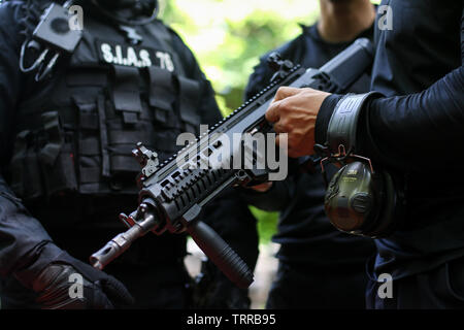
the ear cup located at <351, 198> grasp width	7.5 cm.
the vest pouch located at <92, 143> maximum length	18.3 cm.
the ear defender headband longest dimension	20.6 cm.
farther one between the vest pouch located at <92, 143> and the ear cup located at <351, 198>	The vest pouch.
